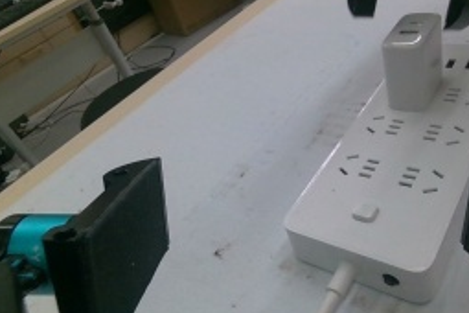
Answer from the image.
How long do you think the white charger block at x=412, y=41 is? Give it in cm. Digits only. 6.3
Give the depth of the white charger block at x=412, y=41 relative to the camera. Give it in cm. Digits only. 24.9
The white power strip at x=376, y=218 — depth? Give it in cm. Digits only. 21.9
